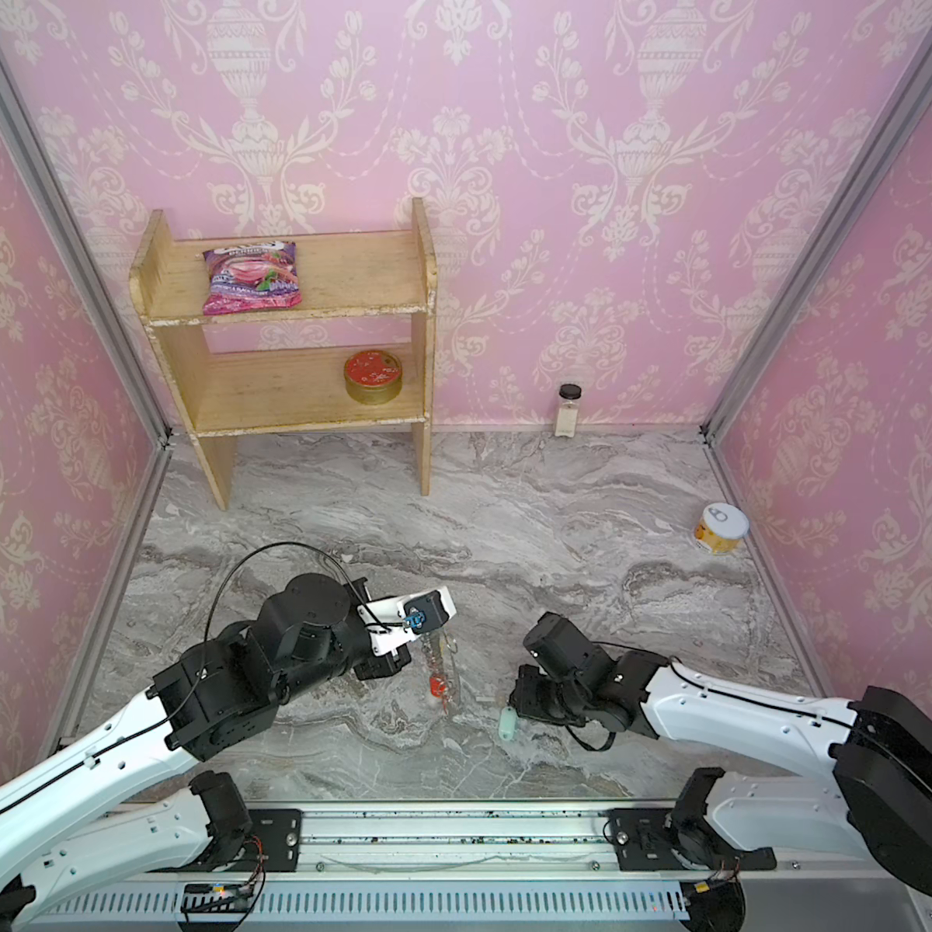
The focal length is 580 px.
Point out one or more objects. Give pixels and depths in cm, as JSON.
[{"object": "orange fruit can", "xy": [721, 527], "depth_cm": 100.6}, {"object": "spice jar black lid", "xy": [567, 414], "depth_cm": 118.1}, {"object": "aluminium base rail", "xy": [369, 836], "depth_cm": 76.3}, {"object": "wooden two-tier shelf", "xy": [224, 399], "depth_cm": 98.5}]
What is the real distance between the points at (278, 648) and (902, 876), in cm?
51.9
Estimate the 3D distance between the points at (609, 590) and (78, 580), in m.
0.902
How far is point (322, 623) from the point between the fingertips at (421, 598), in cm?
21.4
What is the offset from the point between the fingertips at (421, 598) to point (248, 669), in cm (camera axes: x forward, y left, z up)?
-15.3, 15.7, -3.3
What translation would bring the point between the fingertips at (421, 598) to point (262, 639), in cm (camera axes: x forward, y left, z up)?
-18.3, 13.7, 0.2
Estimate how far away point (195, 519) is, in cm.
109.0
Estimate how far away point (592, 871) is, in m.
0.726
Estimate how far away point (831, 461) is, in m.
0.937
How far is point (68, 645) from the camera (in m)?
0.948
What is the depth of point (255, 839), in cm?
74.1
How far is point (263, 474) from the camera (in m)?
1.159
